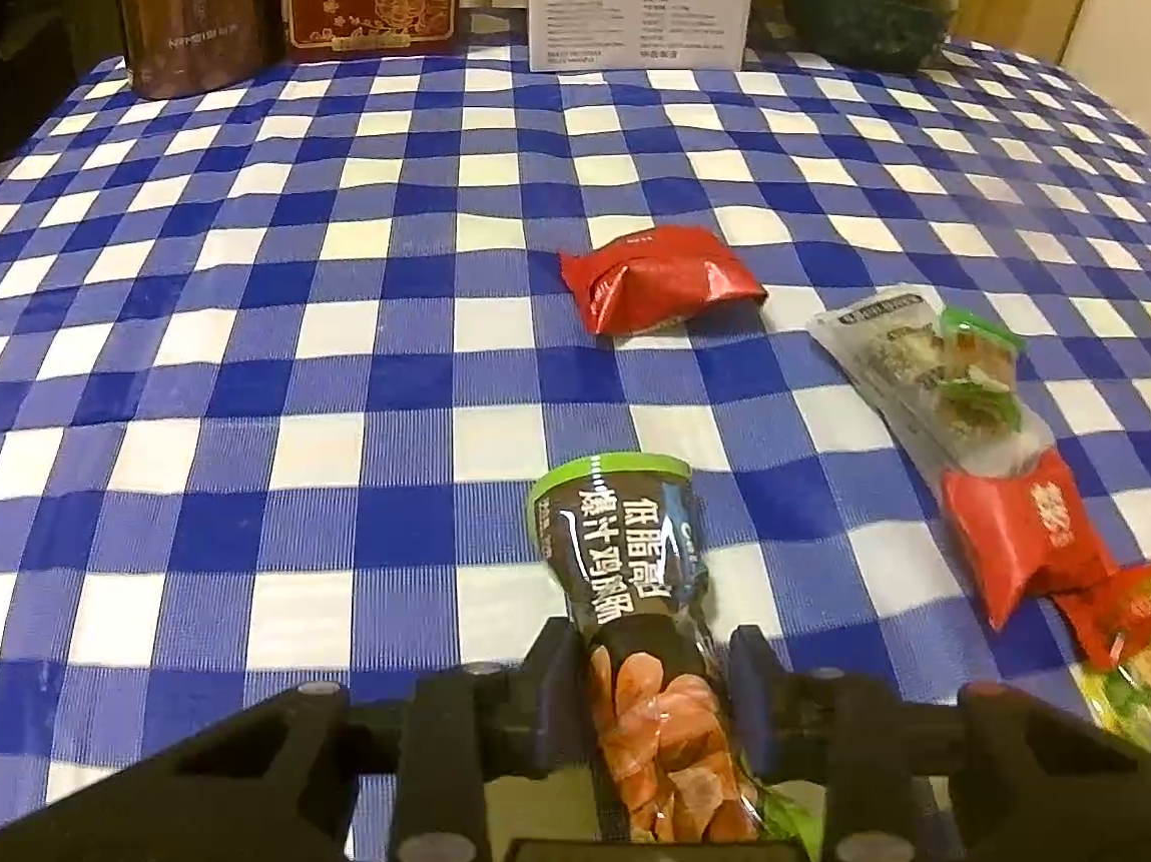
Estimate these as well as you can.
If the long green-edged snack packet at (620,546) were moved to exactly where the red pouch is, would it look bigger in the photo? no
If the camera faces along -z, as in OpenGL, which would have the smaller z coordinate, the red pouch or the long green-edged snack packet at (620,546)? the red pouch
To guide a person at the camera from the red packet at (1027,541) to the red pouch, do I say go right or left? left
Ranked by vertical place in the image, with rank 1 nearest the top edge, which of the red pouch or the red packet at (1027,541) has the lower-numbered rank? the red pouch
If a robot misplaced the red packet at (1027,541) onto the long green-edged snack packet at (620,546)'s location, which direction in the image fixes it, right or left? right
